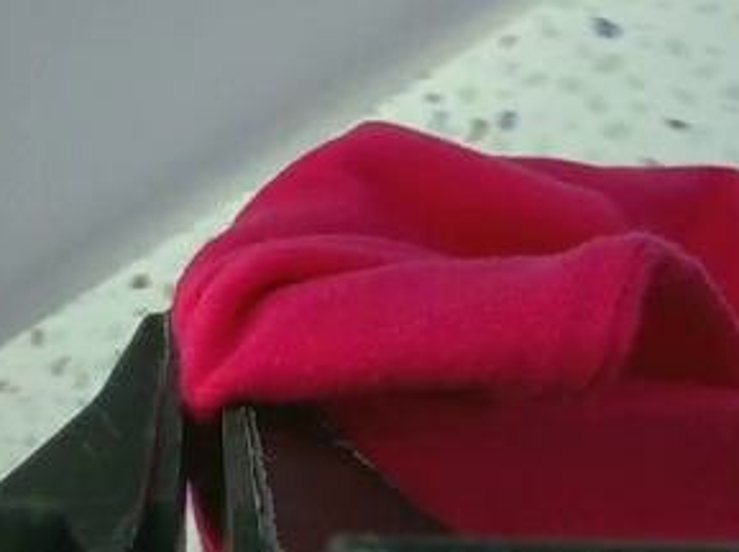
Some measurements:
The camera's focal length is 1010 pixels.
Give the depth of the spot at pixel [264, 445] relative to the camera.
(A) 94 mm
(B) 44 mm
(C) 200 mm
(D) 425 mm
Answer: A
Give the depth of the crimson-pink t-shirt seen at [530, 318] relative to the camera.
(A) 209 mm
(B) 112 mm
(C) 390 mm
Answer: B
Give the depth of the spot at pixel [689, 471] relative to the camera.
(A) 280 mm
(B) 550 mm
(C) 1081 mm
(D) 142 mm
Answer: D
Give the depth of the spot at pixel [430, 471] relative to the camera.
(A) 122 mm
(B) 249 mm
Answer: A
